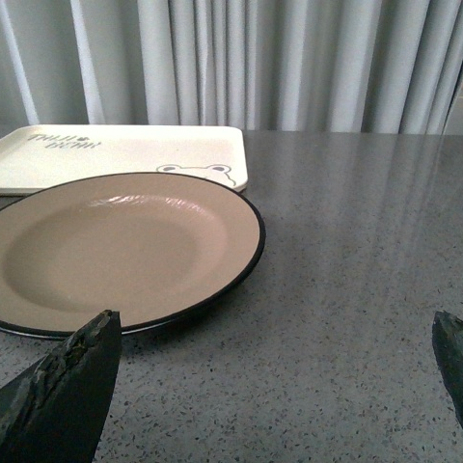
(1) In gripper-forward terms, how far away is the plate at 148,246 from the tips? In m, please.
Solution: 0.206
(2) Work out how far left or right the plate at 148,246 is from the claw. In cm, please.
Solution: 8.6 to the left
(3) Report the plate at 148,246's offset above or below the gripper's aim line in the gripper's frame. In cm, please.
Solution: 10.3 down
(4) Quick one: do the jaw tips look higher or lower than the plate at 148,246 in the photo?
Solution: lower
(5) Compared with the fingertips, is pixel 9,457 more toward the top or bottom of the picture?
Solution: bottom
